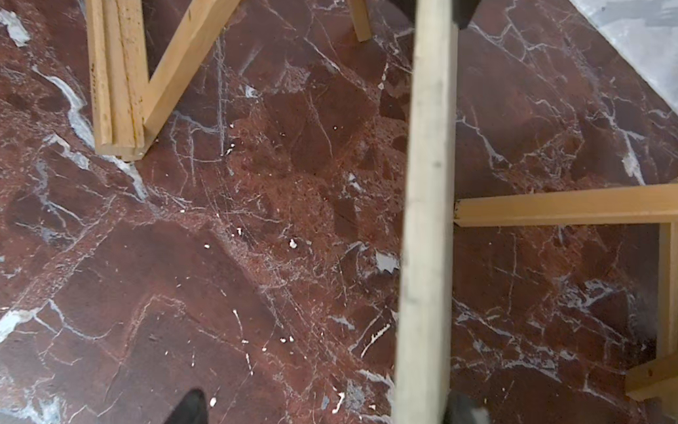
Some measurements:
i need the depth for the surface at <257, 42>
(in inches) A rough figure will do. I'd estimate 15 in.
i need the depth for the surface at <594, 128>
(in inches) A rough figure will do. I'd estimate 18 in.
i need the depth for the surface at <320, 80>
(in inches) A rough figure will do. I'd estimate 15 in.
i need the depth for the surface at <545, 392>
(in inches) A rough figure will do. I'd estimate 15 in.
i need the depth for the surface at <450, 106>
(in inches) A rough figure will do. I'd estimate 4 in.
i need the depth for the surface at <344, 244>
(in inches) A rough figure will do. I'd estimate 14 in.
